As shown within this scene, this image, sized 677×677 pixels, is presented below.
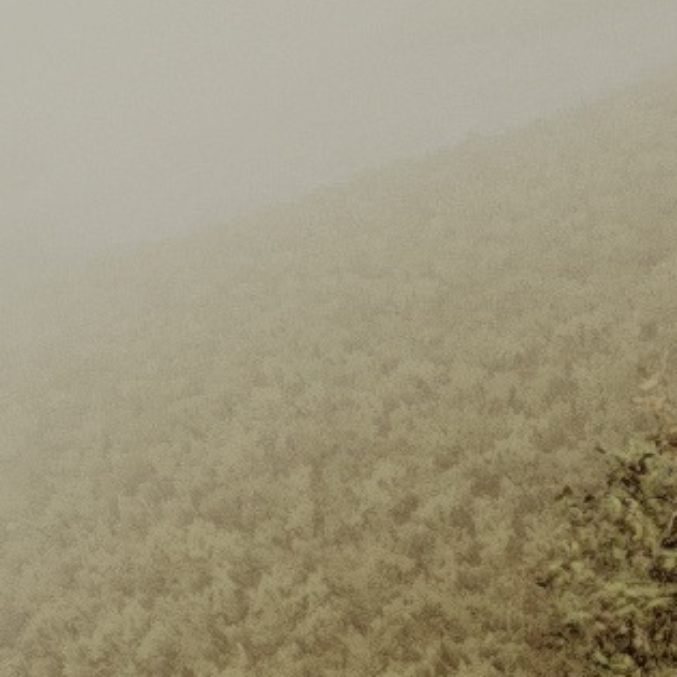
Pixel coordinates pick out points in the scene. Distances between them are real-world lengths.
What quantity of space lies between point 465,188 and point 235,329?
21.2 ft

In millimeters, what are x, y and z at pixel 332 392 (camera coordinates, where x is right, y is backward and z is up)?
(-87, -10449, -868)

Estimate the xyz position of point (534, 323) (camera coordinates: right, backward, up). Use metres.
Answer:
(2.80, -9.94, 0.15)

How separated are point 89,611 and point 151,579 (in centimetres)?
82

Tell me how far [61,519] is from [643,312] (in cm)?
874

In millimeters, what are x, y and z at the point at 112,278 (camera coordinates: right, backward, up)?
(-5882, -18916, 1402)

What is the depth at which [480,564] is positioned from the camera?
689cm

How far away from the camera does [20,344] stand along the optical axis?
16.8 meters

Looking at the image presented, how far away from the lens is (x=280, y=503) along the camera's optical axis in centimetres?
833

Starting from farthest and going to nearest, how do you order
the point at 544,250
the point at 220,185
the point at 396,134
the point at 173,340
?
the point at 220,185 → the point at 396,134 → the point at 173,340 → the point at 544,250

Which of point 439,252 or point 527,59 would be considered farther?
point 527,59

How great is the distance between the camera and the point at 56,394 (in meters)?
13.1

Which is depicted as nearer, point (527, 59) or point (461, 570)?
point (461, 570)

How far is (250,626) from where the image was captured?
6718 mm

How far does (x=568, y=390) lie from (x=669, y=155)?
22.3ft

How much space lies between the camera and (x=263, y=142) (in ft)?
101

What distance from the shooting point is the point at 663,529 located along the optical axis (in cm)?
397

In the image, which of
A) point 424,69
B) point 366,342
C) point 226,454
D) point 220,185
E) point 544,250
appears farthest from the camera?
point 424,69

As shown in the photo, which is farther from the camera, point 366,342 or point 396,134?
point 396,134

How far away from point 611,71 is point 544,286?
14.0 metres
